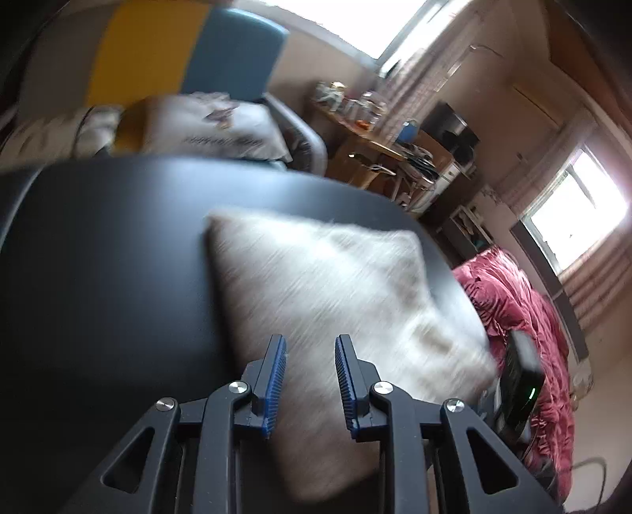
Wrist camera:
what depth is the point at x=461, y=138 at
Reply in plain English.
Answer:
The point at x=461, y=138 appears at a camera distance of 1871 mm.
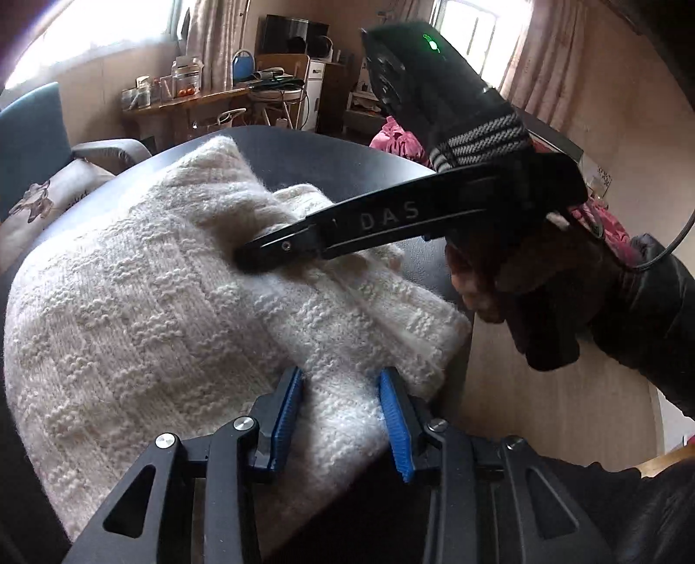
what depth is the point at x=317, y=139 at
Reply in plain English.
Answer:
The point at x=317, y=139 appears at a camera distance of 451 mm.
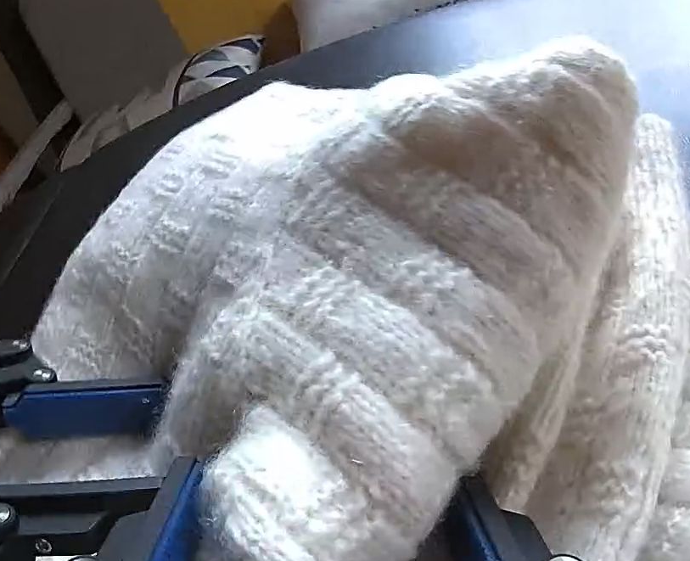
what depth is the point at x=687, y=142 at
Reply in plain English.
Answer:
The point at x=687, y=142 appears at a camera distance of 210 mm.
